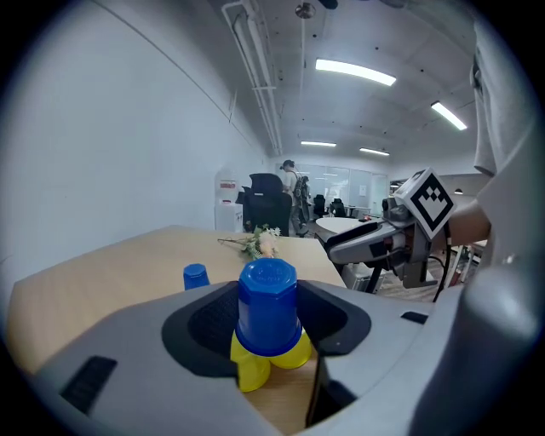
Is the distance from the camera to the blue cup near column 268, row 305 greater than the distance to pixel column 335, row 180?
No
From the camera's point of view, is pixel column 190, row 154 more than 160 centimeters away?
No
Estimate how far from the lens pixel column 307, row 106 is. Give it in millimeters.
Approximately 3078 millimeters
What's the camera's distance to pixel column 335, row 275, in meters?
Approximately 0.357 meters
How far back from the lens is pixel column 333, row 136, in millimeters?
Approximately 4214 millimeters
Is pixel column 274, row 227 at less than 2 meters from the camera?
Yes
